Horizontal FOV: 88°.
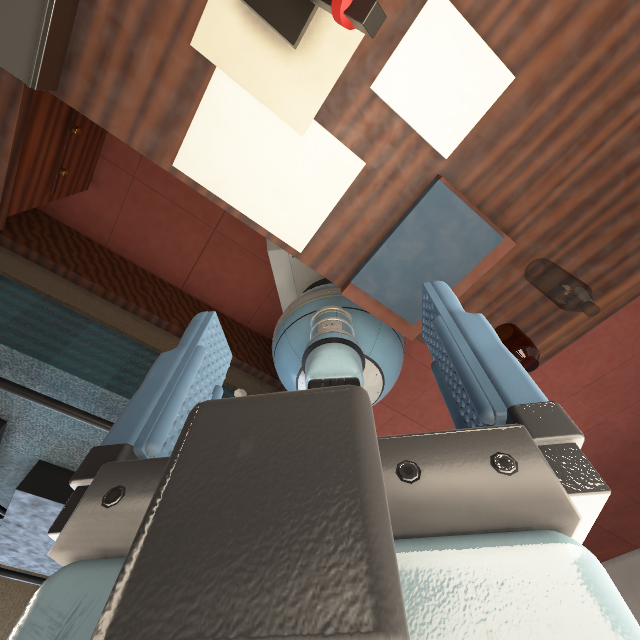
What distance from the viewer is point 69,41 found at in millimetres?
634

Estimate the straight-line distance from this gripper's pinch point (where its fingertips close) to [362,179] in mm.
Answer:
691

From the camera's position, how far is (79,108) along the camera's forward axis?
27.24 inches

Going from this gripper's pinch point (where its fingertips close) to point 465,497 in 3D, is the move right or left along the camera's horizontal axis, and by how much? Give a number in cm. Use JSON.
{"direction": "right", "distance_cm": 2.5}

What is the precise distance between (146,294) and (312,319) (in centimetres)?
87.5

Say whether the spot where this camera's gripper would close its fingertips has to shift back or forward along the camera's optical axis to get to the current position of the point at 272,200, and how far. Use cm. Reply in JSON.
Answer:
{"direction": "forward", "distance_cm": 62.6}

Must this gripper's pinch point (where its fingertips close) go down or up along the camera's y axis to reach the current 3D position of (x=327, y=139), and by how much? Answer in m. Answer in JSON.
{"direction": "up", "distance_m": 0.390}

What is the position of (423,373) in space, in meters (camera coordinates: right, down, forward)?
(0.653, 0.337, 2.092)

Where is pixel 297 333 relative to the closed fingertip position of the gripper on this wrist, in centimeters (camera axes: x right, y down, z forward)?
(-7.9, 4.6, 100.4)

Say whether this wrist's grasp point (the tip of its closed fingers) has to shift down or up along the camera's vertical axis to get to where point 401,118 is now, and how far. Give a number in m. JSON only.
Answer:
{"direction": "up", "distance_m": 0.424}

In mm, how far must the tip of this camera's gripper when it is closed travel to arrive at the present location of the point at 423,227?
680

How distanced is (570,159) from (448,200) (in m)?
0.289

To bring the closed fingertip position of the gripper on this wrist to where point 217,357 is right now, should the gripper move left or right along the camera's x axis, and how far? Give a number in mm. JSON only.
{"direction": "left", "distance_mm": 47}

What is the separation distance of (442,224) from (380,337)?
48.6 centimetres

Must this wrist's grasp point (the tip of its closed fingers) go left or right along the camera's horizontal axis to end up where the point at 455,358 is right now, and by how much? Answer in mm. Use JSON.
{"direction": "right", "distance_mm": 42}

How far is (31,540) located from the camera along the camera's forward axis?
149.7 centimetres

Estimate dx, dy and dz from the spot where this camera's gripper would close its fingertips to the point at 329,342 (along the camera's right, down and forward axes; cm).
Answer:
(2.7, 6.3, 77.7)

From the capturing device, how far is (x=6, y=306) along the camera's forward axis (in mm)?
1166

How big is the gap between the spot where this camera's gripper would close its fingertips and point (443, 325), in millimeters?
59

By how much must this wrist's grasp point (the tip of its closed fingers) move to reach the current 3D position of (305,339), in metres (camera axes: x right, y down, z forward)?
(-0.050, 0.066, 0.980)
